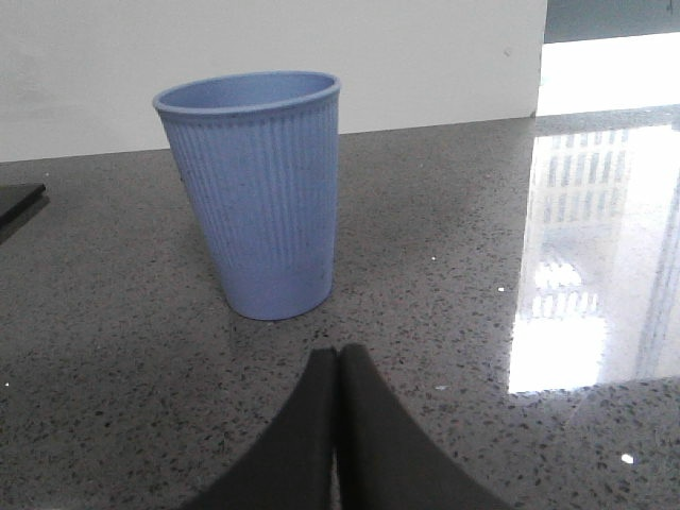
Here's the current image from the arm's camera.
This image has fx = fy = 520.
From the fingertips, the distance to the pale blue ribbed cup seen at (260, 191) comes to 12 centimeters.
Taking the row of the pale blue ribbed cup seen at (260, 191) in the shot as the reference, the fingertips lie below it.
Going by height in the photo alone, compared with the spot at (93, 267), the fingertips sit lower.
